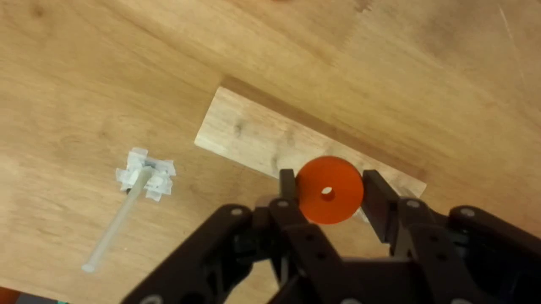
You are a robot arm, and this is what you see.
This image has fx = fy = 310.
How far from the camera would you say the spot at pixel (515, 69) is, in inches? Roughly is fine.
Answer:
Around 11 inches.
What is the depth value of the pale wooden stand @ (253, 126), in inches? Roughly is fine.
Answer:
10 inches or so.
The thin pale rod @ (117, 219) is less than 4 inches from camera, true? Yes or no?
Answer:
No.
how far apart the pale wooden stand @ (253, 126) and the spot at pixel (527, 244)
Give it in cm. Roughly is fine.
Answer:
~19 centimetres
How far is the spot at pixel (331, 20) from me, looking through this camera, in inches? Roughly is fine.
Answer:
The camera is 9 inches from the spot at pixel (331, 20).
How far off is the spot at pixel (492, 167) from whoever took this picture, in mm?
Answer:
I'd say 310 millimetres.
